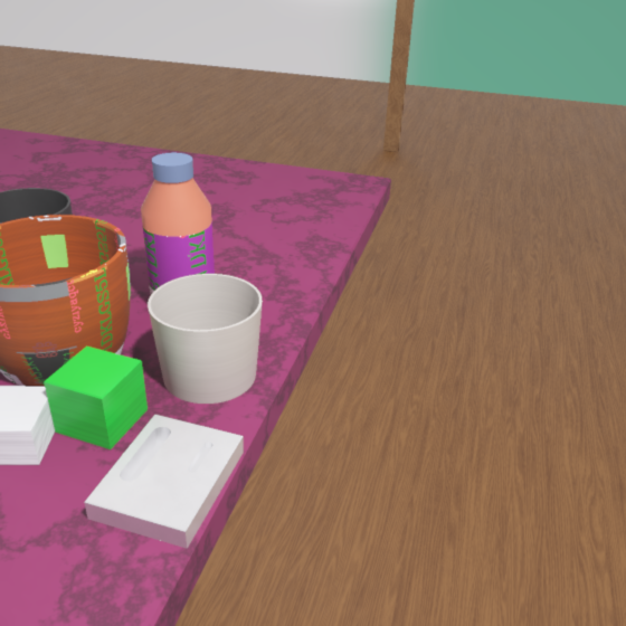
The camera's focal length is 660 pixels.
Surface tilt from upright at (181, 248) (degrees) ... 0°
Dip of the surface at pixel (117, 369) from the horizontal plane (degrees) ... 0°
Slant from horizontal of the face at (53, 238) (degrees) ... 89°
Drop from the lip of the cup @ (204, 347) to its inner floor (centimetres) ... 5.8 centimetres
